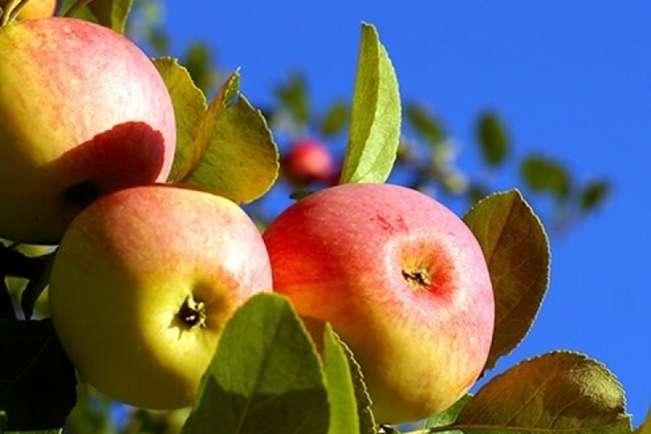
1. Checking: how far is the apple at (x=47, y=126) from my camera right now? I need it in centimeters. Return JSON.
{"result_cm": 68.3}
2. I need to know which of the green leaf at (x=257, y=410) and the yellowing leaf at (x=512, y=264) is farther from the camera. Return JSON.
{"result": "yellowing leaf"}
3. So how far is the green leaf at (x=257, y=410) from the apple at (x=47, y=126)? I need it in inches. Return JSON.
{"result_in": 5.0}
